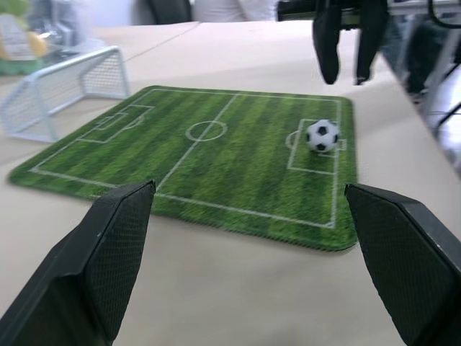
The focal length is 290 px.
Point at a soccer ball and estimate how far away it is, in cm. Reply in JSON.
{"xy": [322, 133], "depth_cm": 20.0}
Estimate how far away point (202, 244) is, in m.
0.15
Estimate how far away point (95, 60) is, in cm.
28.9
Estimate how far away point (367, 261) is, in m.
0.09
